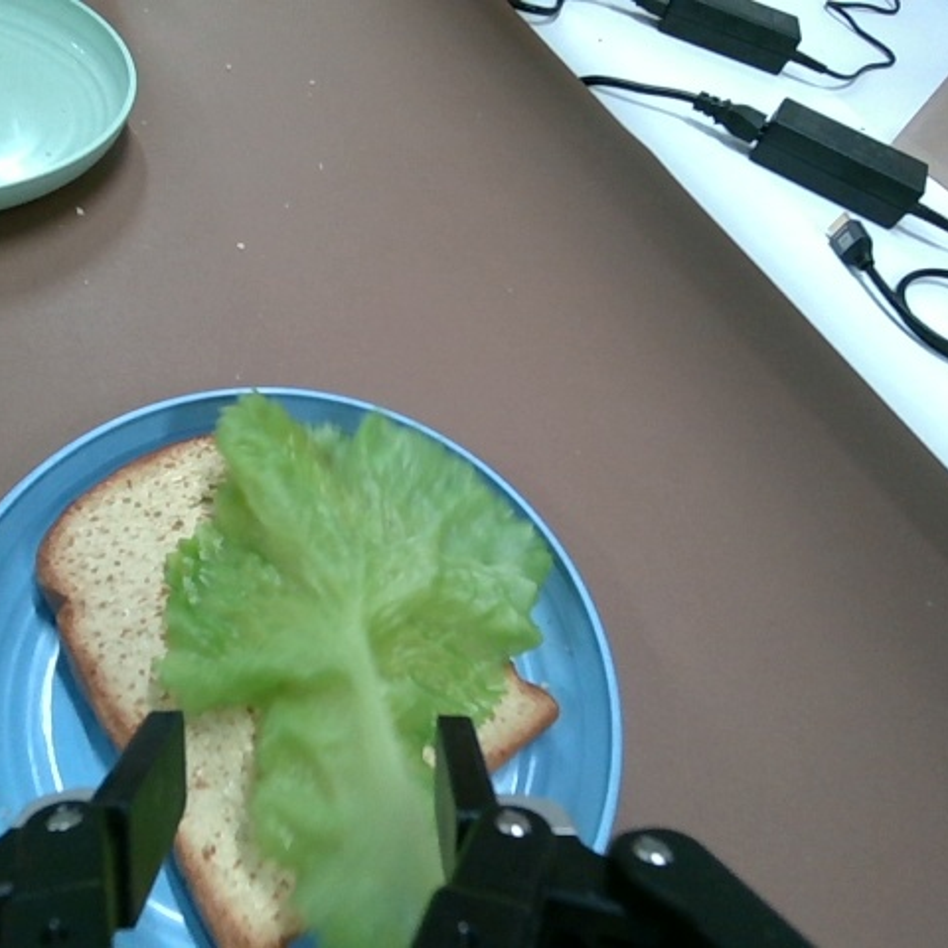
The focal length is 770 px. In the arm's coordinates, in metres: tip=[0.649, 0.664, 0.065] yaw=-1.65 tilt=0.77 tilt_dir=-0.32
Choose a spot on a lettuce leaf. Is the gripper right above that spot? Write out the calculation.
Lettuce leaf: pixel (350, 591)
Going straight down, the gripper lands at: (300, 779)
Gap right in the picture ≈ 0.011 m
Gap up in the picture ≈ 0.047 m
Picture right, in the arm's axes = (cos(yaw), sin(yaw)) = (cos(-1.65), sin(-1.65)) = (-0.079, -0.997)
Picture up, in the arm's axes = (-sin(yaw), cos(yaw)) = (0.997, -0.079)
Move = gap right · picture right + gap up · picture up = 0.011 · (-0.079, -0.997) + 0.047 · (0.997, -0.079) = (0.046, -0.015) m
Target = tip + move = (0.649, 0.664) + (0.046, -0.015) = (0.695, 0.649) m
Distance to move = √(0.046² + (-0.015)²) = 0.048 m
Lined up (within 0.02 m)? 0.048 ≥ 0.02, so no
